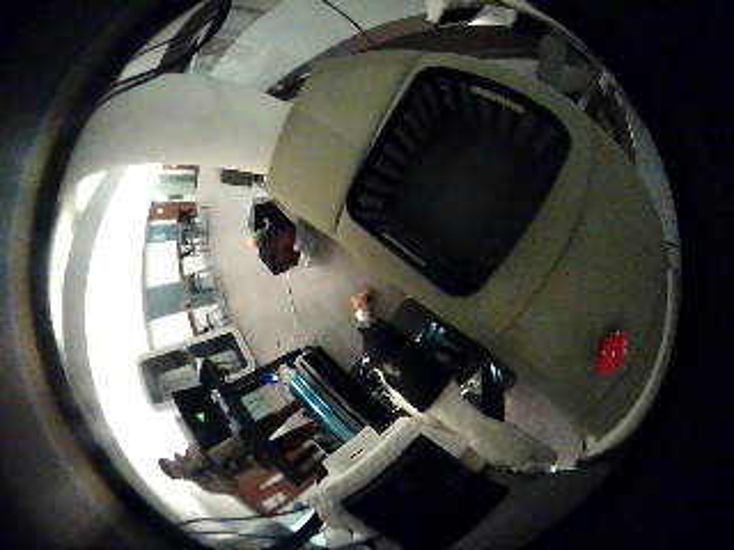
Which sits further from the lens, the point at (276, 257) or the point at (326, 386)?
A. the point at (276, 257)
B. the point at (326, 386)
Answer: A.
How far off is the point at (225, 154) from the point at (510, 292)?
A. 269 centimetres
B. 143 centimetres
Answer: B.
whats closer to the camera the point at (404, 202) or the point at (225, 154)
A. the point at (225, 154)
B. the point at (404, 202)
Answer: B.
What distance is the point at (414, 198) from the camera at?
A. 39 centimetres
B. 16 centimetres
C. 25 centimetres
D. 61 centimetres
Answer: A.
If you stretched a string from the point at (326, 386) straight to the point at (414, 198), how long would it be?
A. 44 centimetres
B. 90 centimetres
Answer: A.
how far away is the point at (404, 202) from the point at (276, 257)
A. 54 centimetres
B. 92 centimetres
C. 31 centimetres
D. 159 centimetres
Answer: B.
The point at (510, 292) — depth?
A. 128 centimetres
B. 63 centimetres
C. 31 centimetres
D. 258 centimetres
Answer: C.
